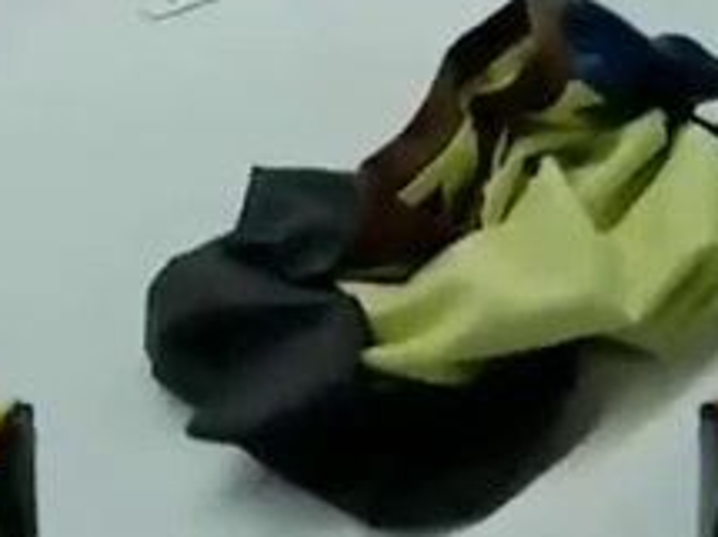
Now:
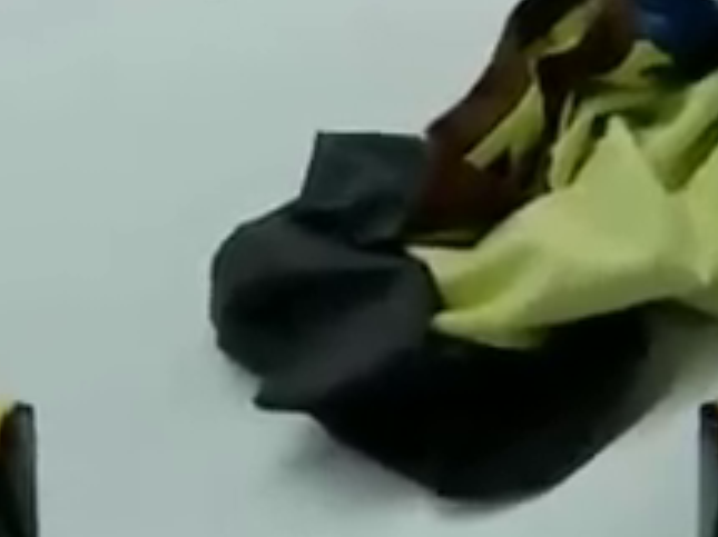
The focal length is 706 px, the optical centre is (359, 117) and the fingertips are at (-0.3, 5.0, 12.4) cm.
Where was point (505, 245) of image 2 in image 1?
[436, 281]
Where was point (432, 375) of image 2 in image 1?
[362, 408]
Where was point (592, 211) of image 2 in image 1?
[523, 249]
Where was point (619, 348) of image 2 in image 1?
[548, 384]
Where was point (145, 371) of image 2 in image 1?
[85, 396]
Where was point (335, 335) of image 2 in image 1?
[267, 367]
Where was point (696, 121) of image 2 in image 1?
[629, 160]
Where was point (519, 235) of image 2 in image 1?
[450, 271]
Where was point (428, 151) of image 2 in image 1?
[362, 187]
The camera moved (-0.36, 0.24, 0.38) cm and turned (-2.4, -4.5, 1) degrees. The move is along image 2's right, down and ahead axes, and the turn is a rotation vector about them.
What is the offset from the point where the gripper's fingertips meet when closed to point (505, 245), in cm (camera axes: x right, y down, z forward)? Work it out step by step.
Same point in image 1: (436, 281)
Lens distortion: too large to triangulate
Depth ≈ 22.2 cm
Right of the camera = (x − centre x) × depth ÷ focal length = (505 − 359) × 22.2 ÷ 706 = 4.6 cm
Down from the camera = (y − centre y) × depth ÷ focal length = (245 − 117) × 22.2 ÷ 706 = 4.0 cm
From the fingertips = (right, down, depth) − fingertips = (4.6, 4.0, 22.2) − (-0.3, 5.0, 12.4) = (4.9, -1.0, 9.8) cm
Would closing now pinch that exact spot? no
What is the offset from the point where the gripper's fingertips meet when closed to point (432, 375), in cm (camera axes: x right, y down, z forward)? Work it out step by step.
Same point in image 1: (362, 408)
Lens distortion: too large to triangulate
Depth ≈ 20.5 cm
Right of the camera ≈ 2.2 cm
Down from the camera ≈ 7.9 cm
From the fingertips = (right, down, depth) − fingertips = (2.2, 7.9, 20.5) − (-0.3, 5.0, 12.4) = (2.5, 2.9, 8.1) cm
Would closing now pinch that exact spot? no
